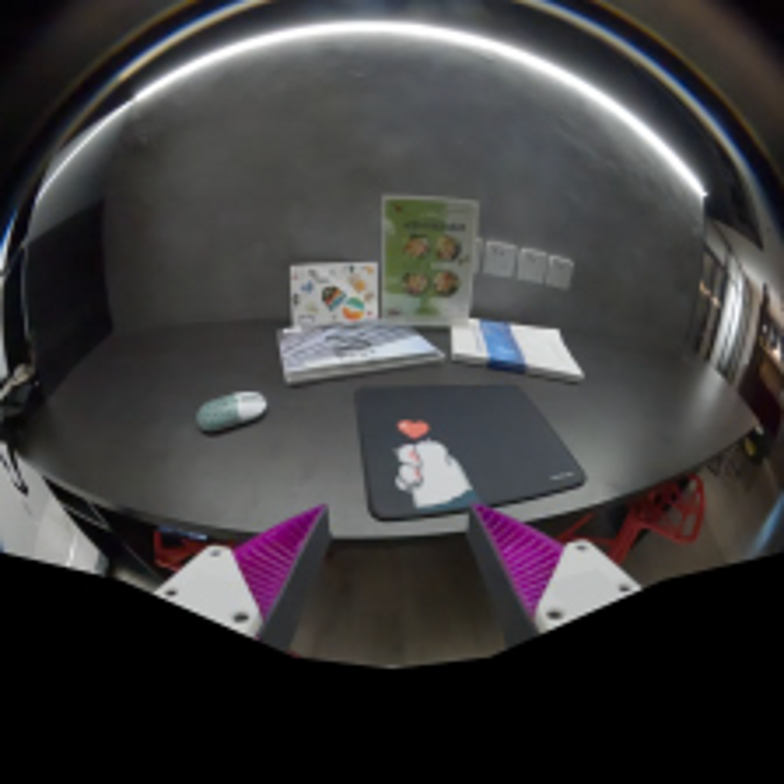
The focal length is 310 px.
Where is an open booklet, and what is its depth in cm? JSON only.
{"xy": [355, 348], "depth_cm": 59.9}
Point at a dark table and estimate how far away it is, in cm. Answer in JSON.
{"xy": [141, 393], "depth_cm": 42.8}
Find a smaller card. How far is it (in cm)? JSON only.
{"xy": [330, 292], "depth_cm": 69.2}
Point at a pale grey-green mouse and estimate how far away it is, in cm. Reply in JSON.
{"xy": [232, 411], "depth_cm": 38.2}
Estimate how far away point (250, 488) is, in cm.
30.7
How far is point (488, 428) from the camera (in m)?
0.430
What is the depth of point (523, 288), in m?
0.771
